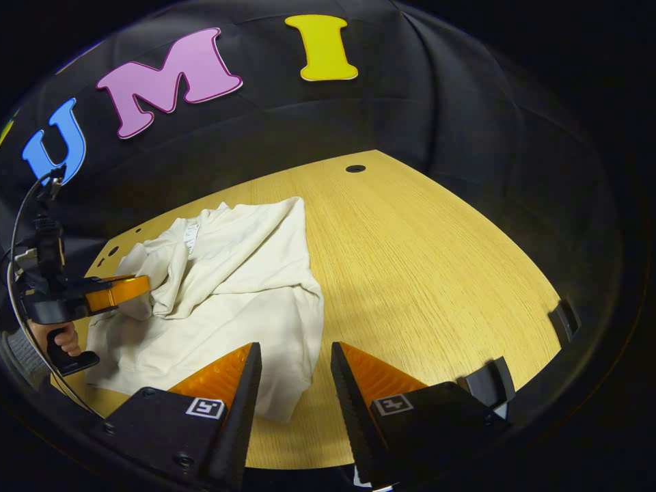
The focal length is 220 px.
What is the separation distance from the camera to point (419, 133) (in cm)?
59.3

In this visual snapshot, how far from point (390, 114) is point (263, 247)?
0.630m

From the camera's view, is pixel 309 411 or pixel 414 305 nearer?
pixel 309 411

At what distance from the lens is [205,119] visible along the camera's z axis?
0.413 metres

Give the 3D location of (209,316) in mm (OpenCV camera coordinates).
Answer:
(-166, 115, 265)

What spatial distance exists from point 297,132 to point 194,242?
0.446 metres

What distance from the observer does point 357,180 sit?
514 mm

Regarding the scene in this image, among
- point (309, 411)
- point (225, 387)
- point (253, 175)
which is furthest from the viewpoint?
point (253, 175)

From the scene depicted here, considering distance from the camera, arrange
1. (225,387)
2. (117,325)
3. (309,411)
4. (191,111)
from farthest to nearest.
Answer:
(191,111) → (117,325) → (309,411) → (225,387)

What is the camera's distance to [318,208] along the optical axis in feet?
1.452

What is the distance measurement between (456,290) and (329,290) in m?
0.170

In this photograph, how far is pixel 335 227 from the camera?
0.379m

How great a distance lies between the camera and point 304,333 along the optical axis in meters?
0.228

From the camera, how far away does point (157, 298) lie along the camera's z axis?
25.9cm

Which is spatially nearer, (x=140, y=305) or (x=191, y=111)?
(x=140, y=305)

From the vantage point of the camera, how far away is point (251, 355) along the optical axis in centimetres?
11.8

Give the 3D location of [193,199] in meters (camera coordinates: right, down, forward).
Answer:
(-0.428, -0.179, 0.595)

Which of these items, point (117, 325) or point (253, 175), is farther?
point (253, 175)

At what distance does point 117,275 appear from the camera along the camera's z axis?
272 millimetres

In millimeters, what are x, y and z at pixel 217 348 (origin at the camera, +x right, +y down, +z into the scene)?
(-130, 144, 217)

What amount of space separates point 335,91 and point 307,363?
2.283ft

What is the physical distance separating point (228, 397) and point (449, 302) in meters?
0.252

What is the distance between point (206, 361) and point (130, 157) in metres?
0.626
